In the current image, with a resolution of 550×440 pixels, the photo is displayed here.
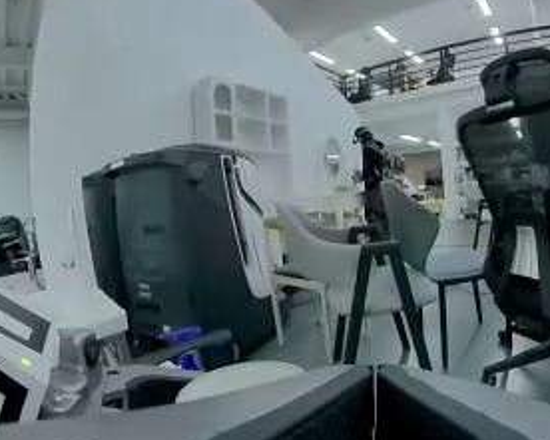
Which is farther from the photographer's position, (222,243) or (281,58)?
(281,58)

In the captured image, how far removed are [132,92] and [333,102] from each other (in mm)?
2918

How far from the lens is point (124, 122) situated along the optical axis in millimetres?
2471

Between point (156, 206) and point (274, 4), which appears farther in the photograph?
point (274, 4)

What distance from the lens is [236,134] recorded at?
2.96 metres

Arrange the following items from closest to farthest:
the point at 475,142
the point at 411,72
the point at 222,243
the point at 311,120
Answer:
the point at 475,142 < the point at 222,243 < the point at 311,120 < the point at 411,72

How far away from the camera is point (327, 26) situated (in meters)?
5.87

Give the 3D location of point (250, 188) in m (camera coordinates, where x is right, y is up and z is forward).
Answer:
(-0.139, 0.175, 1.709)

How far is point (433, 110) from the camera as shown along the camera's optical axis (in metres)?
5.07

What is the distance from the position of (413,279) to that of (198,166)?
105.6 centimetres

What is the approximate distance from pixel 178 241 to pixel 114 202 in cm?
59.1

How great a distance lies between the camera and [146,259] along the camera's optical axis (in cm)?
145.9

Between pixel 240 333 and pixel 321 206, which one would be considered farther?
pixel 321 206

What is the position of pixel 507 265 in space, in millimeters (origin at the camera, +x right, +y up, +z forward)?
(700, -147, 733)

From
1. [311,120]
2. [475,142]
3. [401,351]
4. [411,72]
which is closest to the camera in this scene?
[475,142]

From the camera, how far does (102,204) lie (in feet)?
5.72

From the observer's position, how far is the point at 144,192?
142.1cm

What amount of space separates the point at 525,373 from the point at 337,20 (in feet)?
22.82

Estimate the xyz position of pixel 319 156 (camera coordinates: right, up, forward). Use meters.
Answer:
(0.580, 0.866, 4.025)

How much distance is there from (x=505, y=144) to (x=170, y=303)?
147.3 cm

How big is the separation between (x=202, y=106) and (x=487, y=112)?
2.63 m

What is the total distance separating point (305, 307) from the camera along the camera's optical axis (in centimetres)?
201.4

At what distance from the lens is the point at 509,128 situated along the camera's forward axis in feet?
2.14
